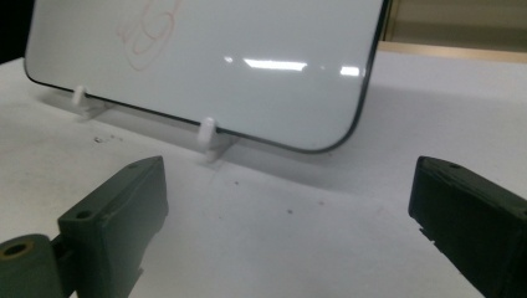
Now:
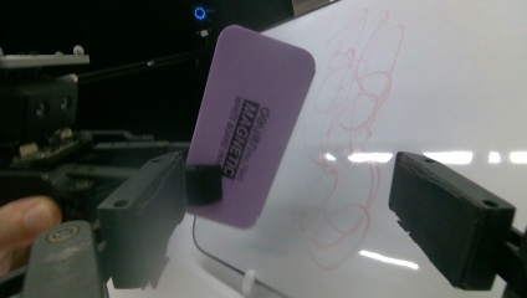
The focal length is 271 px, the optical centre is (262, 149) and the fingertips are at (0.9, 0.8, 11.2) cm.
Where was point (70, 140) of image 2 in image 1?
out of view
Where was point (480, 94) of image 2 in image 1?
out of view
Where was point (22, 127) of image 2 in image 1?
out of view
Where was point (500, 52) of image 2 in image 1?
out of view
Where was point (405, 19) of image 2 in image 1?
out of view
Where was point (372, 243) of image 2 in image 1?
[173, 43]
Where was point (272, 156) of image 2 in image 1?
out of view
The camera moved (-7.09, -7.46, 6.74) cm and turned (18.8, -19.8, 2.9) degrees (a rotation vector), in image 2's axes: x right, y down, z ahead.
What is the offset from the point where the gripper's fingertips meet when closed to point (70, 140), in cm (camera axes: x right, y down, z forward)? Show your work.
In image 1: out of view, so can't triangulate
Depth by eye ≈ 17.5 cm
Right of the camera ≈ -12.6 cm
Down from the camera ≈ -0.6 cm
From the fingertips = (right, down, depth) - fingertips = (-12.6, -0.6, 17.5) - (0.9, 0.8, 11.2) = (-13.5, -1.4, 6.3) cm
If I closed now, would that point be between the fingertips? no
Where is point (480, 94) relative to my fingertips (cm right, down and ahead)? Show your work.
In image 1: out of view, so can't triangulate
Depth by eye ≈ 17.0 cm
Right of the camera ≈ 13.9 cm
Down from the camera ≈ -3.5 cm
From the fingertips = (right, down, depth) - fingertips = (13.9, -3.5, 17.0) - (0.9, 0.8, 11.2) = (13.0, -4.3, 5.8) cm
If I closed now, would that point be between the fingertips? no
